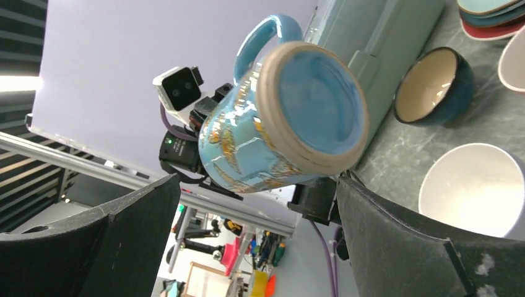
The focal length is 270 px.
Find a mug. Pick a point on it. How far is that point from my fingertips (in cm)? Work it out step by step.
Where the fingertips would meet: pixel (256, 181), depth ≈ 14.9 cm
Mug: pixel (283, 134), depth ≈ 13.6 cm
Ahead = object depth − fingertip depth = 13.6 − 14.9 = -1.3 cm
Right of the fingertips ≈ 1.4 cm
Down from the fingertips ≈ -2.5 cm
Straight-line distance = √(ahead² + right² + down²) = √((-1.3)² + 1.4² + (-2.5)²) = 3.1 cm
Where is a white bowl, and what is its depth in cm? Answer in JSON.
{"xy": [473, 187], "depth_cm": 31.0}
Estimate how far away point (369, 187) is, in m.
0.564
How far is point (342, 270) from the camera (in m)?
0.547
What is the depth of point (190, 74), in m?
0.319
